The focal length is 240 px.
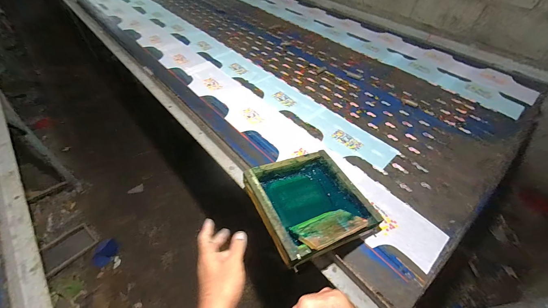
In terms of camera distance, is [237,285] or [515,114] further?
[515,114]

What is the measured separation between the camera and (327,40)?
127.9cm

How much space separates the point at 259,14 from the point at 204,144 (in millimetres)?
1123

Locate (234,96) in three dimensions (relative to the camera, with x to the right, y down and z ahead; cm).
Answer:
(-15.5, -22.7, 93.2)

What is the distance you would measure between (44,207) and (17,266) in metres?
1.493

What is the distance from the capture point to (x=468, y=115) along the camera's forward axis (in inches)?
34.50

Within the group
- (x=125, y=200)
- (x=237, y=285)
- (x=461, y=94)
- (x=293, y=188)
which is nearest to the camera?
(x=237, y=285)

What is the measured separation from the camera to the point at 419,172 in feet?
2.336

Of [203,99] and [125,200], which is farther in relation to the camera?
[125,200]

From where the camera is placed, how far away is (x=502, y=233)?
159.9 cm

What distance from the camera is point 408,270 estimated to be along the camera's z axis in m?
0.536

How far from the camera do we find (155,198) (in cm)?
180.1

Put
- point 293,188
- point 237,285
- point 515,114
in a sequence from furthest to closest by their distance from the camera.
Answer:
point 515,114 → point 293,188 → point 237,285

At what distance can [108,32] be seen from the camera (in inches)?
53.77

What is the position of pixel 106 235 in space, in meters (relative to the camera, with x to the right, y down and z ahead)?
(-1.119, 0.548, 1.576)

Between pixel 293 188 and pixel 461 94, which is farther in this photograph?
pixel 461 94

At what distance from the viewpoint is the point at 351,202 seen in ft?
1.970

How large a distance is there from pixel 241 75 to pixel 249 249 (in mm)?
1341

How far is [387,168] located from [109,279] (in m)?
1.646

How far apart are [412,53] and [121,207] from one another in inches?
82.34

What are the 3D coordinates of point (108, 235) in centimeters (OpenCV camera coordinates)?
(-110.8, 54.4, 158.1)

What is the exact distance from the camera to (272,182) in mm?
638

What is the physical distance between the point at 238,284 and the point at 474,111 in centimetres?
102.9
